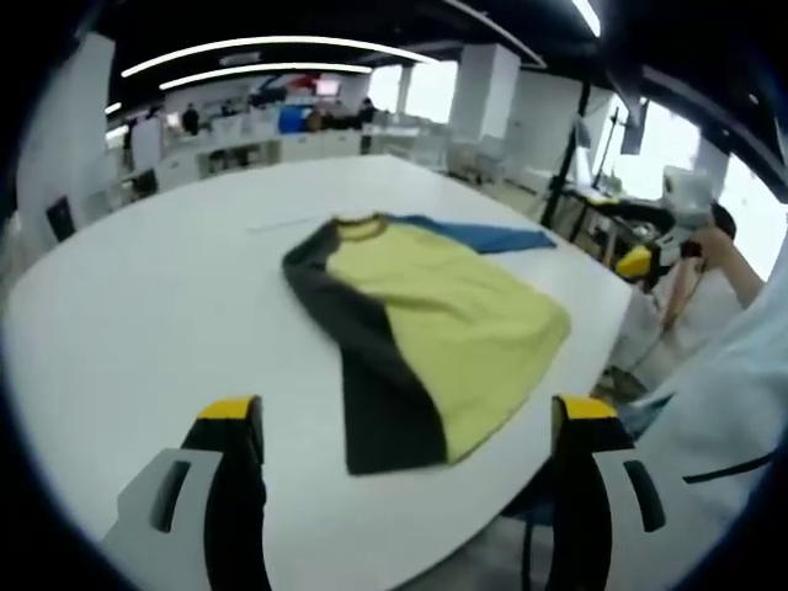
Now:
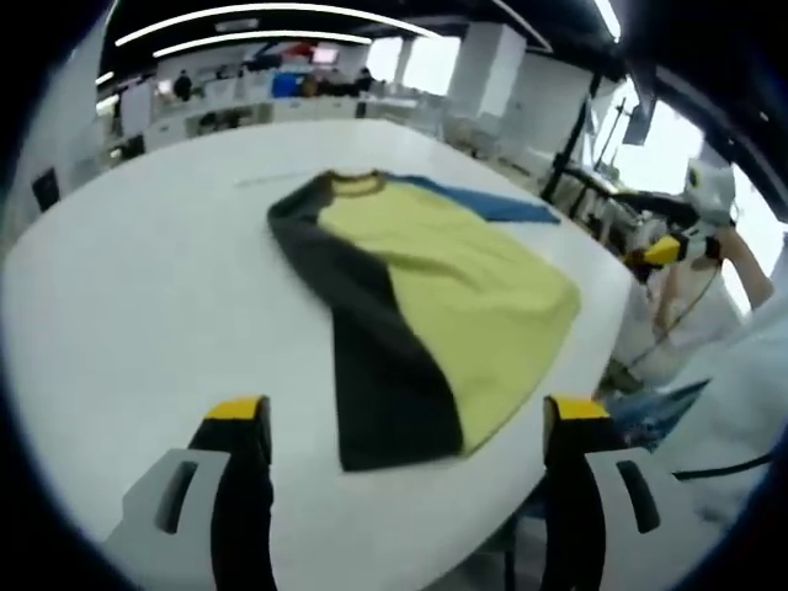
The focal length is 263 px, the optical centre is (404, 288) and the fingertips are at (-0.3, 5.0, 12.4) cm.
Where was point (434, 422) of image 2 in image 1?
[424, 437]
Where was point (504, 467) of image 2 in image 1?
[487, 475]
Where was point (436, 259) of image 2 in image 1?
[429, 297]
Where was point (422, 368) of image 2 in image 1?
[415, 394]
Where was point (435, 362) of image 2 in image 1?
[425, 389]
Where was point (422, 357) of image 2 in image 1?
[415, 385]
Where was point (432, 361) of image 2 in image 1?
[423, 388]
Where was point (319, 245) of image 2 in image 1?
[326, 291]
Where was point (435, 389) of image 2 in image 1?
[427, 410]
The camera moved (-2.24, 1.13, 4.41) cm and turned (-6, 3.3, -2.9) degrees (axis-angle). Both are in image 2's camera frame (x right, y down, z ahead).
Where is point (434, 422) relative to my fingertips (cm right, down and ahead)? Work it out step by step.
Match in image 1: (424, 437)
Lens distortion: noticeable, but triangulation still works here
Corrected for the turn = (424, 437) rotated by (6, -3.3, 2.9) degrees = (402, 403)
Parallax in x = 402 - 434 = -32 px
Pixels from centre = 402 - 404 = -2 px
Depth = (focal length * move right - pixels from centre * move ahead) / parallax = (263 * (-2.24) - (-2) * 4.41) / (-32) = (-589.12 - (-8.82)) / (-32) = -580.3 / (-32) = 18.1 cm
Right of the camera ≈ 2.3 cm
Down from the camera ≈ 10.3 cm
From the fingertips = (right, down, depth) - fingertips = (2.3, 10.3, 18.1) - (-0.3, 5.0, 12.4) = (2.6, 5.3, 5.7) cm
Would closing now pinch that exact spot? no
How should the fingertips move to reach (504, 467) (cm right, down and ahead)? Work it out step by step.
Match in image 1: (487, 475)
Lens distortion: too large to triangulate
Depth ≈ 15.9 cm
Right of the camera ≈ 7.8 cm
Down from the camera ≈ 14.0 cm
From the fingertips = (right, down, depth) - fingertips = (7.8, 14.0, 15.9) - (-0.3, 5.0, 12.4) = (8.1, 9.0, 3.5) cm
Would closing now pinch that exact spot? no
